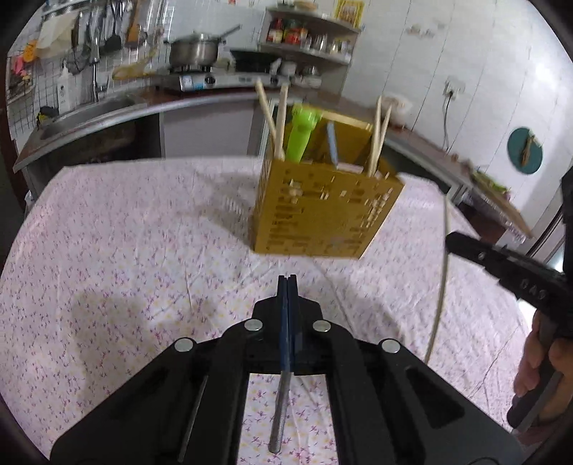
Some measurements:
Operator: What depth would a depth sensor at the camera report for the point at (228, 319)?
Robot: Roughly 19.9 centimetres.
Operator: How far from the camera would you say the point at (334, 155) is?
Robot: Roughly 24.6 centimetres.
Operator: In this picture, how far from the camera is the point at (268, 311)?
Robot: Looks like 9.2 centimetres.
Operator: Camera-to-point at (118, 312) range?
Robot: Roughly 16.3 centimetres.
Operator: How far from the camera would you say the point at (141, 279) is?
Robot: Looks like 19.9 centimetres.
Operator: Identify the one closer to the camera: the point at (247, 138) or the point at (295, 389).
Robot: Pretty sure it's the point at (295, 389).
